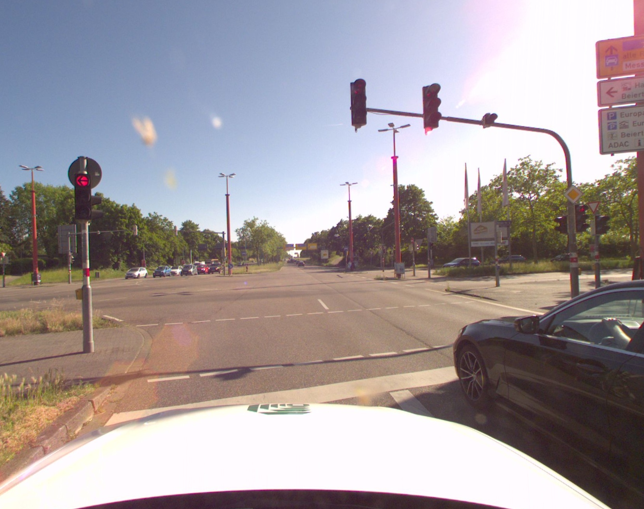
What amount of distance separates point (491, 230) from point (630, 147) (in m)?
26.5

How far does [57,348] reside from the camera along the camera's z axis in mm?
6624

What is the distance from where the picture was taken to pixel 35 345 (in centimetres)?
683

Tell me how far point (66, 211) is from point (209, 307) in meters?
75.0

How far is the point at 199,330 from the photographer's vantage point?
28.2 feet

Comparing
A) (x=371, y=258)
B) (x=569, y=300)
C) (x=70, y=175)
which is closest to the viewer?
(x=569, y=300)

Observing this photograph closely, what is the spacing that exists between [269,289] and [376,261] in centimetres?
5767

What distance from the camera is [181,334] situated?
818 centimetres

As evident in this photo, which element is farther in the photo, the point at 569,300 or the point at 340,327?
the point at 340,327

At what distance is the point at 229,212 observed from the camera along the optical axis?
47.2 meters

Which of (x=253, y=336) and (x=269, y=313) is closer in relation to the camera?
(x=253, y=336)

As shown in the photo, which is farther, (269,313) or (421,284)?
(421,284)

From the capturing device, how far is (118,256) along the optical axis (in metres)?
63.9

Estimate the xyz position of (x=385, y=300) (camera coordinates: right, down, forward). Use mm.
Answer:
(2271, 1736, 14631)

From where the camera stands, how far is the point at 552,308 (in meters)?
3.24

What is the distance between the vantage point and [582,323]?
120 inches

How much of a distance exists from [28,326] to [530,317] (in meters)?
10.3

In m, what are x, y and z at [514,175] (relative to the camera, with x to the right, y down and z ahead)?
(18.43, -7.55, 40.06)

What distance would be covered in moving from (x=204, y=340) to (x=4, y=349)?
3860 millimetres

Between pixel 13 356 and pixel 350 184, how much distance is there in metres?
53.0

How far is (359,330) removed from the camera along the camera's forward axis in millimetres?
8585

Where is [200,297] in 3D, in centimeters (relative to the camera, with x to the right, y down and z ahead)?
(-548, 192, 1630)

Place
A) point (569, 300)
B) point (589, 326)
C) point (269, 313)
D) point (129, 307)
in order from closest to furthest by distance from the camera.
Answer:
point (569, 300) < point (589, 326) < point (269, 313) < point (129, 307)
